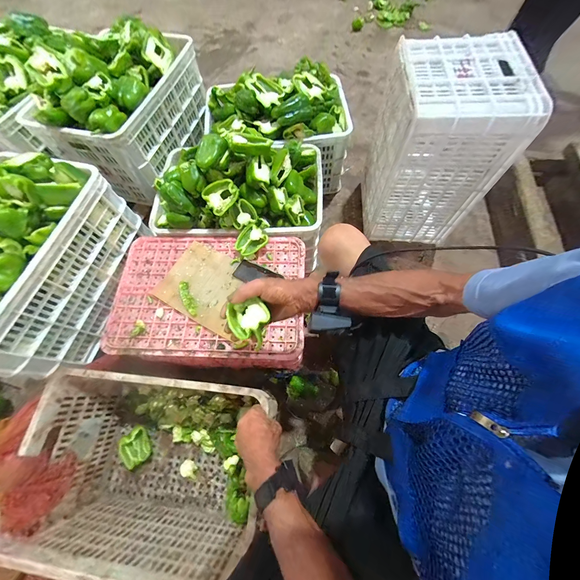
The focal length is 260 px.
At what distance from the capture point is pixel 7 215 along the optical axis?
1.729 feet

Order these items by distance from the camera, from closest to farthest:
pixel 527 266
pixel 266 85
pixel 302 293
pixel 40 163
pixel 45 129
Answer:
1. pixel 527 266
2. pixel 302 293
3. pixel 40 163
4. pixel 45 129
5. pixel 266 85

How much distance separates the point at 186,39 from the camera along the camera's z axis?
83.3cm

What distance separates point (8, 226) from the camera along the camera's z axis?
53.1 cm

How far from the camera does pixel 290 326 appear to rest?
25.29 inches

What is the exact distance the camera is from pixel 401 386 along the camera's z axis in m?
0.418

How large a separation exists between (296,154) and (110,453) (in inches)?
40.67

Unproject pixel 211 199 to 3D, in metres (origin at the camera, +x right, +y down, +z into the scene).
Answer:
(-0.209, -0.242, 0.679)

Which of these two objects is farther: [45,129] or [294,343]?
[45,129]

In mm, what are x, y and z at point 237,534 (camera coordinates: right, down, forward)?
(-126, 590, 615)

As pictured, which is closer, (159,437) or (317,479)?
(317,479)

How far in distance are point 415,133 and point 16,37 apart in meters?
1.240

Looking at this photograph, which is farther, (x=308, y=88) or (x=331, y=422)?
(x=308, y=88)

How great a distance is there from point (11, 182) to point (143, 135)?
36.6 centimetres

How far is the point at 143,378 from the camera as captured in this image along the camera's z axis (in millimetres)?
569

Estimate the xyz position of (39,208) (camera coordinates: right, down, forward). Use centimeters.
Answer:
(-55.5, -18.0, 56.5)

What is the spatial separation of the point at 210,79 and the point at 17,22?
1038mm

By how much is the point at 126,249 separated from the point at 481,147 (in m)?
0.992

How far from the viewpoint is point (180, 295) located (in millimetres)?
673

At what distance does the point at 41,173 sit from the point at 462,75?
1039mm

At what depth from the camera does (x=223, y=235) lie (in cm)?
73.8

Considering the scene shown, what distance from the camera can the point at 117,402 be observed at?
2.541 feet

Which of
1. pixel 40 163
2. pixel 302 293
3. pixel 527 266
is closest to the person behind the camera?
pixel 527 266
